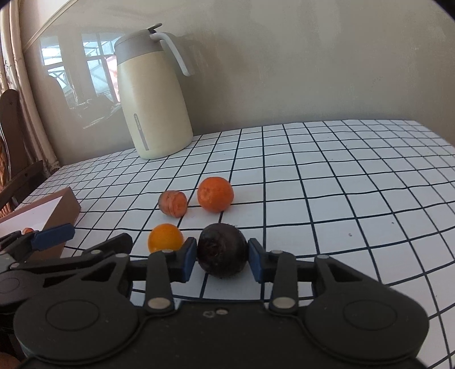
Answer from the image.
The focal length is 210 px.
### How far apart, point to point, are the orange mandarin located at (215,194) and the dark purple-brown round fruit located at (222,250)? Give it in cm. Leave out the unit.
9.5

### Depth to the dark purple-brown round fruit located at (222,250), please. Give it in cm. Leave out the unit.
13.0

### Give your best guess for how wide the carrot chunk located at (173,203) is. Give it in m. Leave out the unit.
0.035

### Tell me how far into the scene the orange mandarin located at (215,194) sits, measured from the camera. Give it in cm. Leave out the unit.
21.9

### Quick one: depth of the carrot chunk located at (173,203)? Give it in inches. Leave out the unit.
9.1

